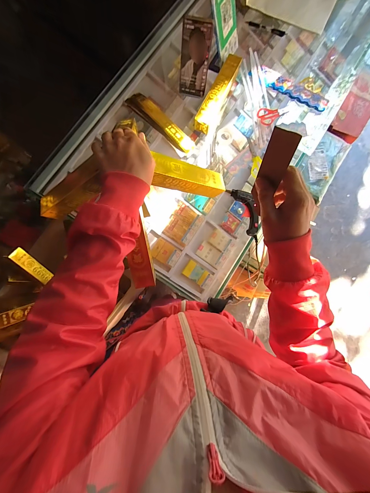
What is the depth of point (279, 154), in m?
0.271
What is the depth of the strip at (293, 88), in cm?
62.6
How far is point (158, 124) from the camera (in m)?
0.588
